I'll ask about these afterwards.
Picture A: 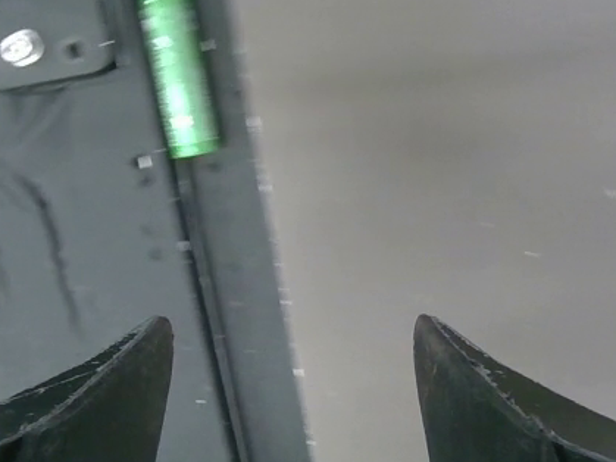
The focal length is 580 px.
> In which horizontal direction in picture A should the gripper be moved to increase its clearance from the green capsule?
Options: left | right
right
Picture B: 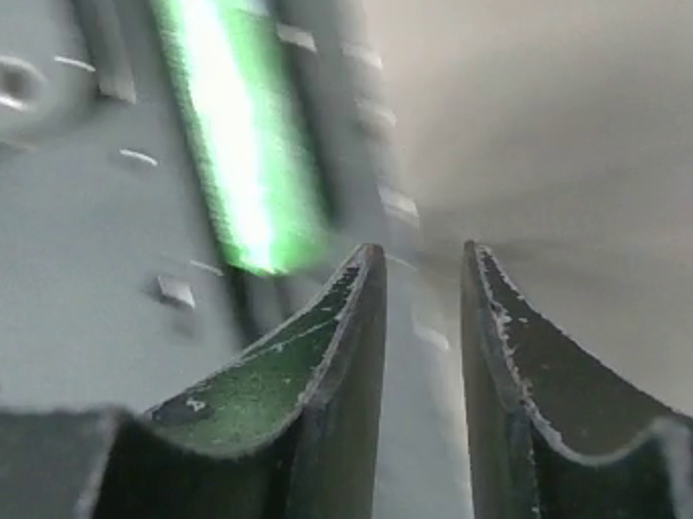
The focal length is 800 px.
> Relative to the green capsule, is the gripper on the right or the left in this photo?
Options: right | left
right
